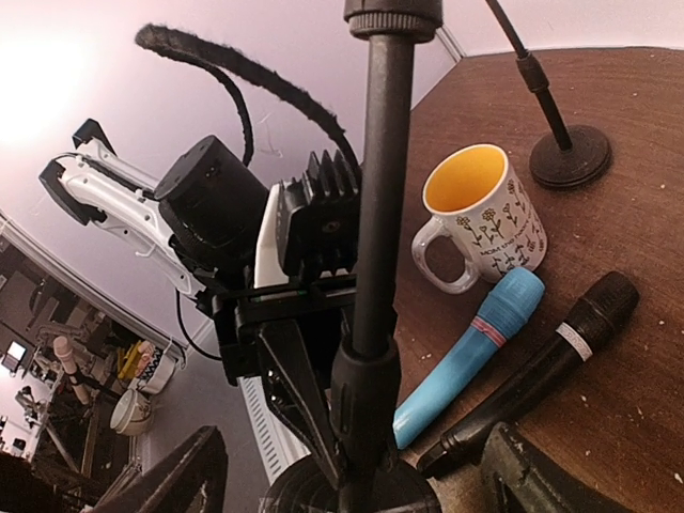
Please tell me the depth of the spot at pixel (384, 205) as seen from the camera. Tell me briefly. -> I'd estimate 3.5 inches.
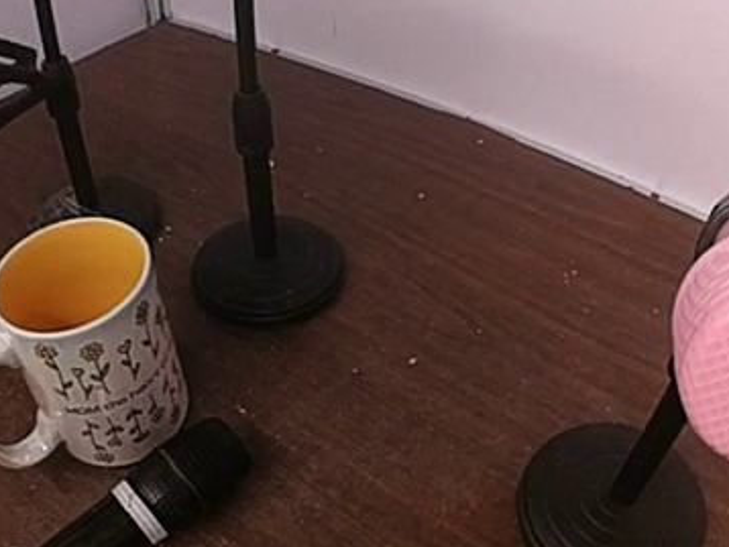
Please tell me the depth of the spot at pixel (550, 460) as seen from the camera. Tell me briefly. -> I'd estimate 14.4 inches.
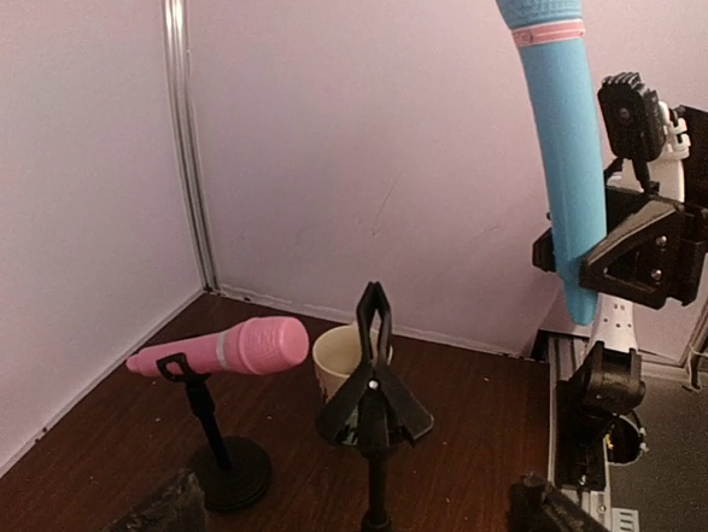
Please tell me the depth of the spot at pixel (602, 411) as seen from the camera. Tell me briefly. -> I'd estimate 16.1 inches.
